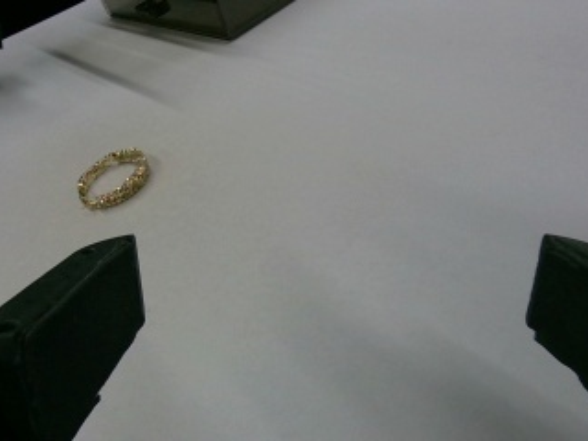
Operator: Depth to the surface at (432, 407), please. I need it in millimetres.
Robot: Estimated at 118 mm.
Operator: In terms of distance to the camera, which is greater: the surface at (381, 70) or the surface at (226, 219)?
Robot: Farther: the surface at (381, 70)
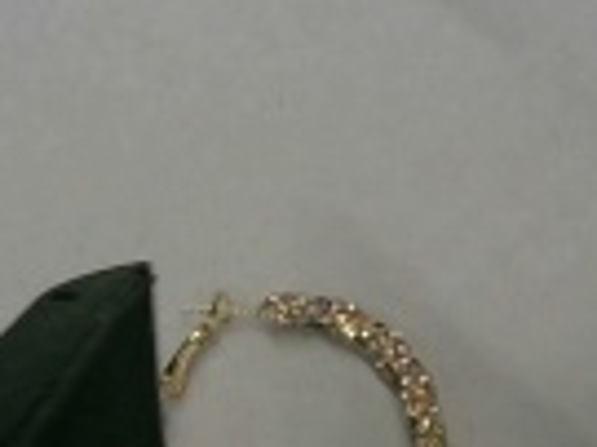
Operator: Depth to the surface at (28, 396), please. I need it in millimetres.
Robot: Estimated at 72 mm.
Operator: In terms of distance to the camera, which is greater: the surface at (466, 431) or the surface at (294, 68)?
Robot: Farther: the surface at (294, 68)
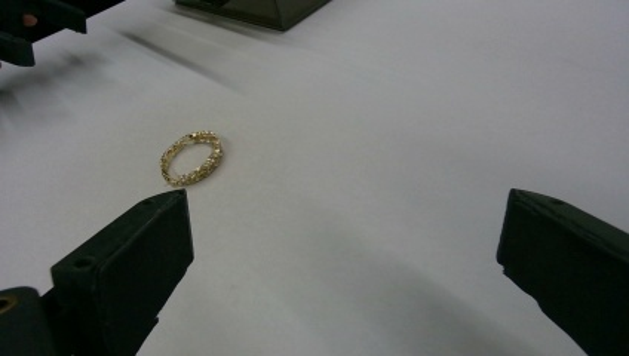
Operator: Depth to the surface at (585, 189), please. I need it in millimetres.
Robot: Estimated at 150 mm.
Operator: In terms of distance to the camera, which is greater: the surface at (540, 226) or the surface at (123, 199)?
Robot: Farther: the surface at (123, 199)
